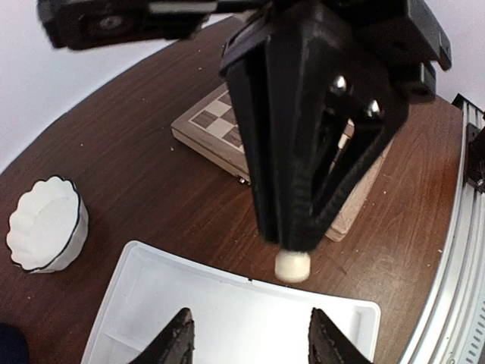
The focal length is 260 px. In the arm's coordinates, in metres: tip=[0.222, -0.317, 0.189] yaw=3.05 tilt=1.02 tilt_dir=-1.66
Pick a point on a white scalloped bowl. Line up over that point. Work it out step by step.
White scalloped bowl: pixel (44, 224)
Where the gripper would land: (251, 334)
Gap right in the image ≈ -0.303 m
Gap up in the image ≈ 0.108 m
Image right, in the arm's axes = (cos(yaw), sin(yaw)) = (cos(3.05), sin(3.05)) = (-0.996, 0.091)
Image up, in the arm's axes = (-sin(yaw), cos(yaw)) = (-0.091, -0.996)
Move = gap right * image right + gap up * image up = -0.303 * (-0.996, 0.091) + 0.108 * (-0.091, -0.996) = (0.292, -0.135) m
Goal = tip + move = (0.222, -0.317) + (0.292, -0.135) = (0.514, -0.452) m
Length of the move = sqrt(0.292^2 + (-0.135)^2) = 0.322 m
Lined up already (within 0.02 m)? 0.322 >= 0.02, so no
